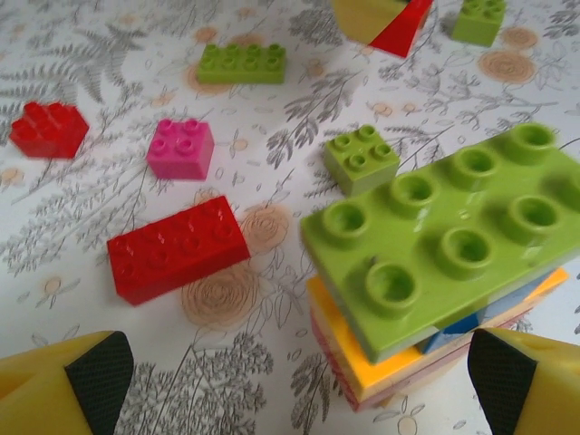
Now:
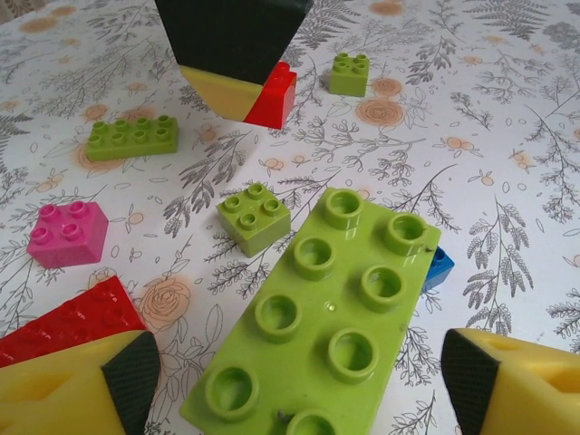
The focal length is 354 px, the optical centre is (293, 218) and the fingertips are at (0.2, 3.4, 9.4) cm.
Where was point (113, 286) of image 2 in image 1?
[222, 205]
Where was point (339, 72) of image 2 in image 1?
[468, 15]
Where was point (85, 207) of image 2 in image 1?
[198, 126]
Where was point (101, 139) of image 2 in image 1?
[213, 61]
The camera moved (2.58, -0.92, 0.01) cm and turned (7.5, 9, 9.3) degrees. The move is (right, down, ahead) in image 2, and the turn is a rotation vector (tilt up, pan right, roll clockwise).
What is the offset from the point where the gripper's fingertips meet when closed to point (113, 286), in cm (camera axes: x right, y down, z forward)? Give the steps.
Same point in image 1: (222, 205)
Lens distortion: small
Without the rotation = (222, 205) rotated by (-7.5, -9, -9.3) degrees = (164, 269)
Disparity in x = 164 − 113 = 51 px
Pixels from centre = 164 − 293 = -129 px
Depth = (focal length × move right − pixels from centre × move ahead) / disparity = (354 × 2.58 − (-129) × 0.01) / 51 = (913.32 − (-1.29)) / 51 = 914.61 / 51 = 17.9 cm
Right of the camera = (x − centre x) × depth / focal length = (113 − 293) × 17.9 / 354 = -9.1 cm
Down from the camera = (y − centre y) × depth / focal length = (286 − 218) × 17.9 / 354 = 3.4 cm
From the fingertips = (right, down, depth) − fingertips = (-9.1, 3.4, 17.9) − (0.2, 3.4, 9.4) = (-9.3, 0.0, 8.5) cm
Between the fingers? no
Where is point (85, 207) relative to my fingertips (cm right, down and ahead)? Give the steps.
Same point in image 1: (198, 126)
Lens distortion: small
Without the rotation = (198, 126) rotated by (-7.5, -9, -9.3) degrees = (128, 192)
Disparity in x = 128 − 85 = 43 px
Pixels from centre = 128 − 293 = -165 px
Depth = (focal length × move right − pixels from centre × move ahead) / disparity = (354 × 2.58 − (-165) × 0.01) / 43 = (913.32 − (-1.65)) / 43 = 914.97 / 43 = 21.3 cm
Right of the camera = (x − centre x) × depth / focal length = (85 − 293) × 21.3 / 354 = -12.5 cm
Down from the camera = (y − centre y) × depth / focal length = (207 − 218) × 21.3 / 354 = -0.7 cm
From the fingertips = (right, down, depth) − fingertips = (-12.5, -0.7, 21.3) − (0.2, 3.4, 9.4) = (-12.7, -4.1, 11.9) cm
Between the fingers? no
